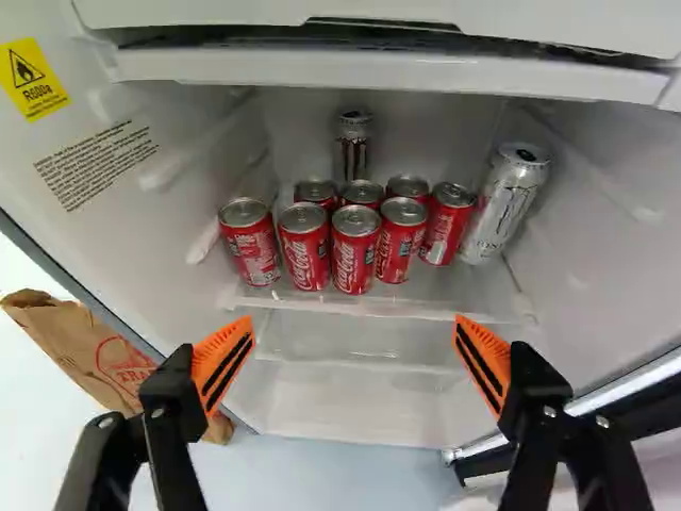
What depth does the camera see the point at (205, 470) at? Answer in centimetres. It's roughly 49.0 centimetres from the lens.
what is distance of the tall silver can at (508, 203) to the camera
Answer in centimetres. It's about 29.3 centimetres away.
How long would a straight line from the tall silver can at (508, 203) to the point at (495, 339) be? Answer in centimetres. About 21.0 centimetres.
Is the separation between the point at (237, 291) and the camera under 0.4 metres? Yes.
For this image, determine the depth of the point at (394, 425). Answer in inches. That's 22.0 inches.
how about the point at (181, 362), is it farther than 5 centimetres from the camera Yes.
